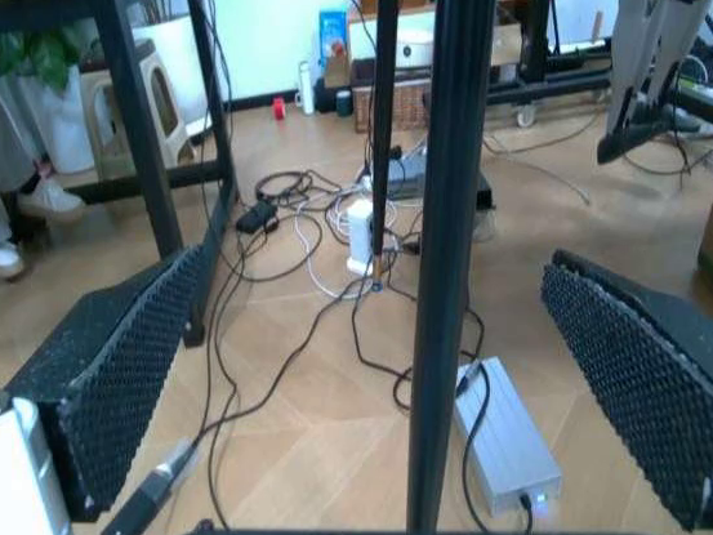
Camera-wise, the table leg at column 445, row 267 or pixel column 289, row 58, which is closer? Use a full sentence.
In the comparison between the table leg at column 445, row 267 and pixel column 289, row 58, the closer to the camera is the table leg at column 445, row 267.
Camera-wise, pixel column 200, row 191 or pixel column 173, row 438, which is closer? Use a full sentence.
In the comparison between pixel column 200, row 191 and pixel column 173, row 438, the closer to the camera is pixel column 173, row 438.
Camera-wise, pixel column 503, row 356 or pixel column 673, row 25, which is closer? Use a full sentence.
In the comparison between pixel column 503, row 356 and pixel column 673, row 25, the closer to the camera is pixel column 503, row 356.
